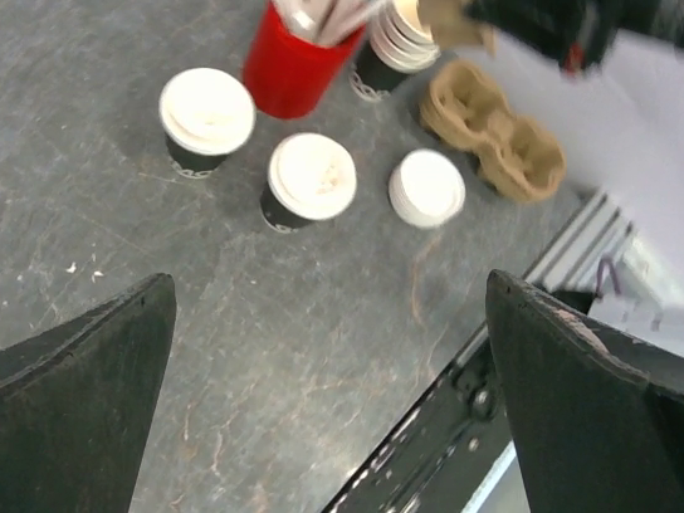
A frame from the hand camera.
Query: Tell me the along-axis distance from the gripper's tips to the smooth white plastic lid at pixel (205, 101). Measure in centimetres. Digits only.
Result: 33
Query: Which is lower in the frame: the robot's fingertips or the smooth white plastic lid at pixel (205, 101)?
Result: the robot's fingertips
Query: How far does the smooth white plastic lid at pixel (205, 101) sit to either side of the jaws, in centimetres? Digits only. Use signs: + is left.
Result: 12
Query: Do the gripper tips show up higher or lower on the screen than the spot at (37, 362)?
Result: higher
